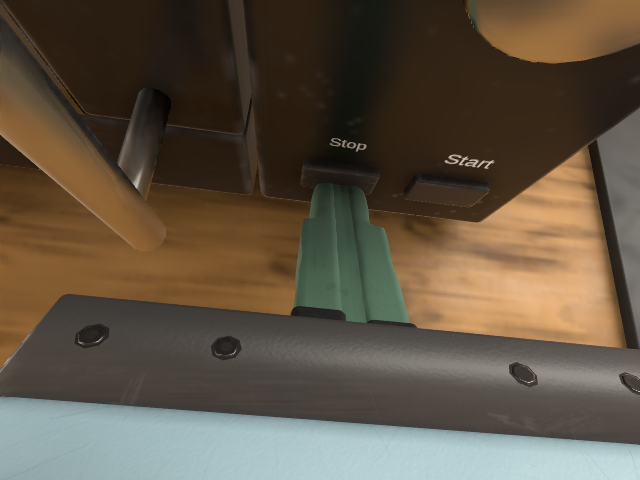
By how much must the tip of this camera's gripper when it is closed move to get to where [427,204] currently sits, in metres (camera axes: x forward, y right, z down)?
(0.014, 0.042, -0.002)

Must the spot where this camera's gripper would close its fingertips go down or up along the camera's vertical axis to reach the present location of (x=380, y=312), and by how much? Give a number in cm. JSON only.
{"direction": "down", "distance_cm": 3.2}

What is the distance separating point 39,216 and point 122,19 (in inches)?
5.10

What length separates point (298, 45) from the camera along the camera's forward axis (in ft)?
0.298

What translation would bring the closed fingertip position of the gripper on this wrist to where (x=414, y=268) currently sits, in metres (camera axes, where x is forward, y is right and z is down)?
(0.036, 0.042, 0.029)

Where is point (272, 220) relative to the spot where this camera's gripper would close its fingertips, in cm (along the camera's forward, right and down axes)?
(3.6, -3.1, 0.4)

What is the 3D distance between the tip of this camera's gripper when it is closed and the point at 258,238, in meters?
0.051

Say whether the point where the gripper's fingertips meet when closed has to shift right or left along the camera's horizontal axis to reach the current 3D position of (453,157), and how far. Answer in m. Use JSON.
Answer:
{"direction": "right", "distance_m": 0.041}

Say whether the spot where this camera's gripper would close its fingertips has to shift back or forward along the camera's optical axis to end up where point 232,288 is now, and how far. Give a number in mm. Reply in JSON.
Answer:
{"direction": "forward", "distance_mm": 22}

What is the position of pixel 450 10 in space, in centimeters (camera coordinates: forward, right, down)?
(7.9, 2.8, -4.9)

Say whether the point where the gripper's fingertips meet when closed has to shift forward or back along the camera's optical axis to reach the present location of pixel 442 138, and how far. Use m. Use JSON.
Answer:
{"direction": "back", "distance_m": 0.031}

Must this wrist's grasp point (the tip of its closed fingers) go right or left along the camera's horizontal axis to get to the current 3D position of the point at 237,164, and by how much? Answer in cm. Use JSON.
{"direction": "left", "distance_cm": 4.0}

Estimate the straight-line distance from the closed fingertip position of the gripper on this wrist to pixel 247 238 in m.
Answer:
0.055

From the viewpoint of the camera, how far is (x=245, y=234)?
183 millimetres

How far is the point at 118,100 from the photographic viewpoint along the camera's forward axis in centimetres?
11.6

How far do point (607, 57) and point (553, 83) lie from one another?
1.2 cm

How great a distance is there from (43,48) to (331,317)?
4.11 inches

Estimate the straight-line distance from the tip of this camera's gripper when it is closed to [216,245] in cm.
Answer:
6.6

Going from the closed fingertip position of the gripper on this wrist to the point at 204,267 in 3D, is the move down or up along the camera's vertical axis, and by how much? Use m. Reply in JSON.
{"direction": "down", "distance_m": 0.027}

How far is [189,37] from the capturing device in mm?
91
